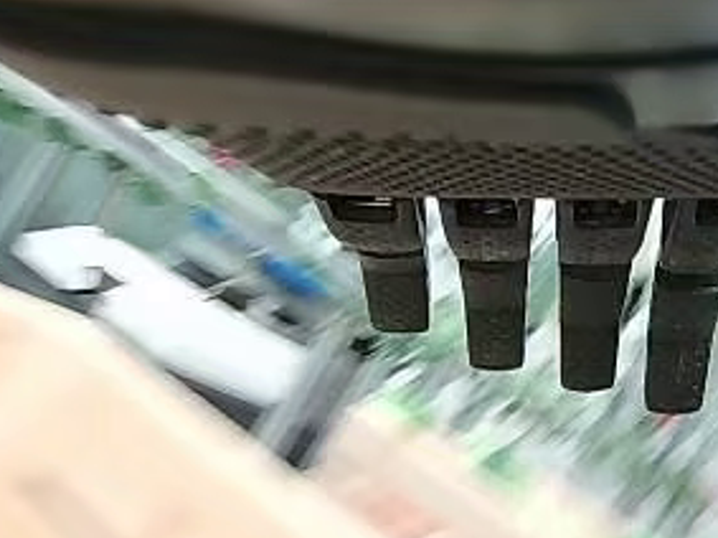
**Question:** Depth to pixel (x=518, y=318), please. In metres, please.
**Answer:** Around 0.152 m.

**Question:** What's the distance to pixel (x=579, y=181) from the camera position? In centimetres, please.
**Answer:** Approximately 7.4 cm.

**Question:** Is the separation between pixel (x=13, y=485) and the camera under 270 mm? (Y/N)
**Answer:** N

